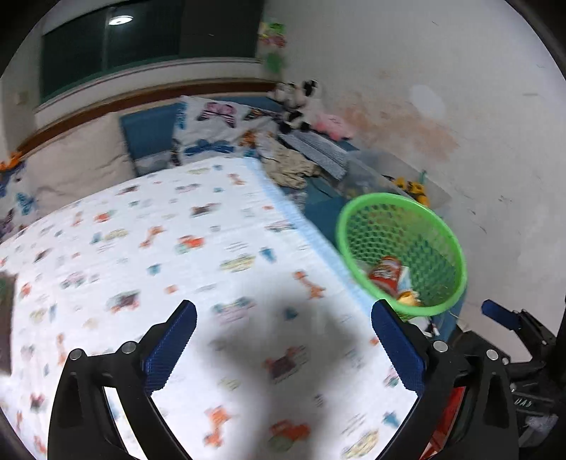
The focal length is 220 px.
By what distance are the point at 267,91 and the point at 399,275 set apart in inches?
61.59

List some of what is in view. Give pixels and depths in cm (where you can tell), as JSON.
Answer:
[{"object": "white cartoon-print cloth", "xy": [159, 247], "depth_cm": 29.7}, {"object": "green mesh basket", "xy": [429, 244]}, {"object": "yellow scrap", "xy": [408, 297], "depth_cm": 35.5}, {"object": "red cup", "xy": [386, 274], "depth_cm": 36.7}]

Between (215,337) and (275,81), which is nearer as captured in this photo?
(215,337)

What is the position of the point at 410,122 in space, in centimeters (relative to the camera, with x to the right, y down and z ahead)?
(59.7, -55.0, 77.2)

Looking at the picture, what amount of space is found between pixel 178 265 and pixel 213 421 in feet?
0.685

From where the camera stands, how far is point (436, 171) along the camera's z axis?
757 millimetres

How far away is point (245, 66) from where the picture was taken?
1460 mm

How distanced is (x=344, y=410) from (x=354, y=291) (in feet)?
0.540

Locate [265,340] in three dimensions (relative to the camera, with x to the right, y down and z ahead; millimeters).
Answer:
(-19, 113, 229)

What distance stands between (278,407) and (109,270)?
29.5 centimetres

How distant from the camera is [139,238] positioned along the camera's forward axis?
0.989 ft

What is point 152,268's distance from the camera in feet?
0.885

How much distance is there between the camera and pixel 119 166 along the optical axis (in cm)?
77.7

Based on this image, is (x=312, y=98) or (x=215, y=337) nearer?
(x=215, y=337)

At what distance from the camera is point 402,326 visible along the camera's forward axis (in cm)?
8.0

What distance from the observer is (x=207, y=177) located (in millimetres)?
450

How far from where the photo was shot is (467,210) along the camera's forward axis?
68.0cm

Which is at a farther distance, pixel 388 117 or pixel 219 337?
pixel 388 117
